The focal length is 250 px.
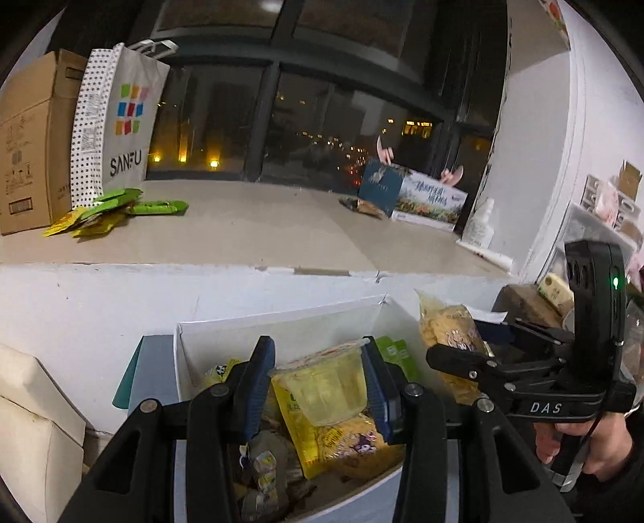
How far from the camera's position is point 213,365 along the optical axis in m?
0.251

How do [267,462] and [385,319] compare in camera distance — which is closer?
[267,462]

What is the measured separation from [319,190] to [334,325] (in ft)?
2.077

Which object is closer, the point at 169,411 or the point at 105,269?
the point at 169,411

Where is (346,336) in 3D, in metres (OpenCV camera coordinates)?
(0.034, 0.104, 0.334)

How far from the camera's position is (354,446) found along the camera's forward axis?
18.7cm

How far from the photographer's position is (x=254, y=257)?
34.4cm

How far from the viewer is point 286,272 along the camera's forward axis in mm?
340

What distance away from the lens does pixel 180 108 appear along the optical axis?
0.586 metres

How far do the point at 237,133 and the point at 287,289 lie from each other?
61.3cm

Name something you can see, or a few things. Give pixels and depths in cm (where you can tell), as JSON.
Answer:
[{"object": "clear yellow jelly cup", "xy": [328, 386]}, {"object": "white snack box", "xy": [241, 334], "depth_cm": 24.9}]

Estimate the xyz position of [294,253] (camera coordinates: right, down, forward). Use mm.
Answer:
(-42, -12, 383)

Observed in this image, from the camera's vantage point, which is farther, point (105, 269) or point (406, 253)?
point (406, 253)

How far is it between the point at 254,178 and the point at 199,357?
2.156 feet

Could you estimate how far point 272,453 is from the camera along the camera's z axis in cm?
14.4

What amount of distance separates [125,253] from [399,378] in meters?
0.367

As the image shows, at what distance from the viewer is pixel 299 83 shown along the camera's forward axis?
660 millimetres

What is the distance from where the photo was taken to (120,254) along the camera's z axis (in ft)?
0.878
